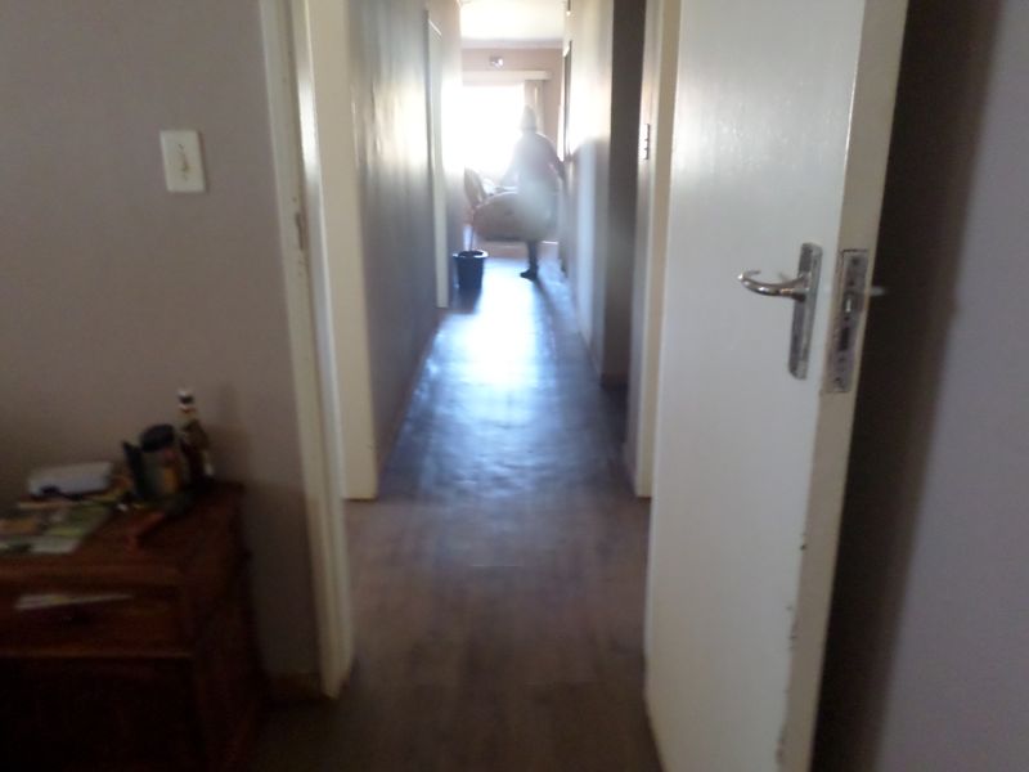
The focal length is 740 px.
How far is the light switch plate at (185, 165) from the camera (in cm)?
137.5
